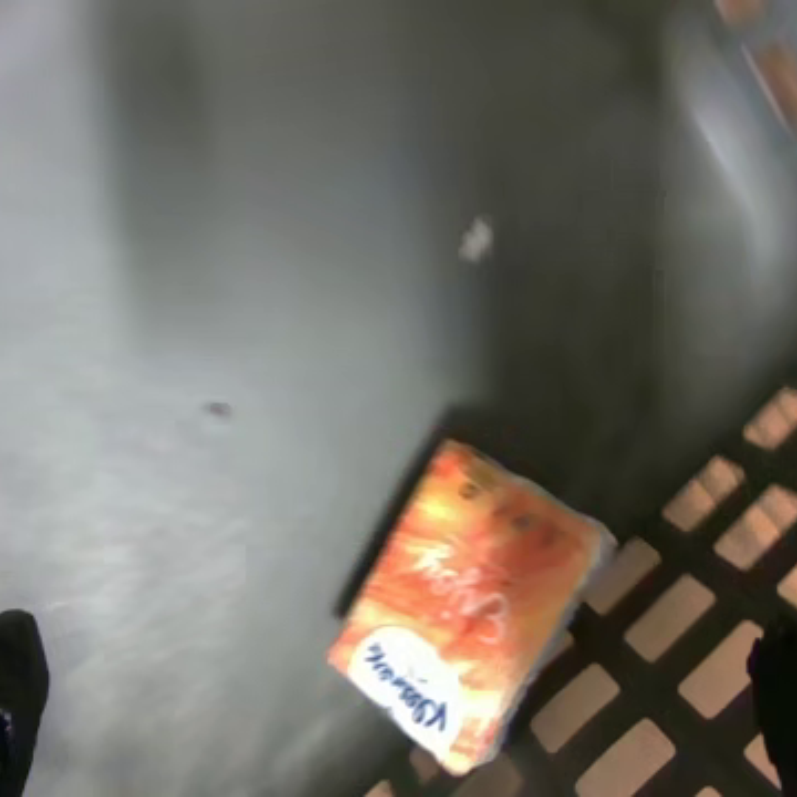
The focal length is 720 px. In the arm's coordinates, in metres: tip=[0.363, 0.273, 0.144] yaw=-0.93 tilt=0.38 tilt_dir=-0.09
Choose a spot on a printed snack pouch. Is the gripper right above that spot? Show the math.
Printed snack pouch: at (488, 561)
Going straight down, the gripper lands at: (284, 443)
Offset right in the picture ~ 0.049 m
Offset up in the picture ~ -0.025 m
Picture right, in the arm's axes = (cos(yaw), sin(yaw)) = (cos(-0.93), sin(-0.93)) = (0.598, -0.802)
Picture up, in the arm's axes = (-sin(yaw), cos(yaw)) = (0.802, 0.598)
Move = offset right * picture right + offset up * picture up = 0.049 * (0.598, -0.802) + (-0.025) * (0.802, 0.598) = (0.009, -0.054) m
Target = tip + move = (0.363, 0.273) + (0.009, -0.054) = (0.372, 0.219) m
Distance to move = sqrt(0.009**2 + (-0.054)**2) = 0.055 m
Lined up (within 0.02 m)? 0.055 >= 0.02, so no
